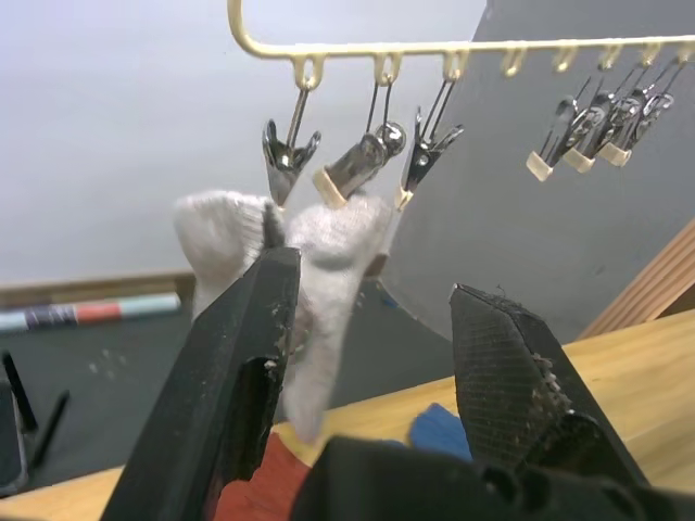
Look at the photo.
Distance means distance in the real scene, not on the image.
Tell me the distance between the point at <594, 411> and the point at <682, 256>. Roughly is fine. Roughly 56 cm.
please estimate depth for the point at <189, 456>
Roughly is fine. Roughly 5 cm.
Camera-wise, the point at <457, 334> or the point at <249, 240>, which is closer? The point at <457, 334>.
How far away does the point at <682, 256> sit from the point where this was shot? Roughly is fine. Roughly 49 cm.
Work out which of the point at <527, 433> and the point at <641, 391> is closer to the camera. The point at <527, 433>.
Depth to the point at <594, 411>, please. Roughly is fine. Roughly 6 cm.
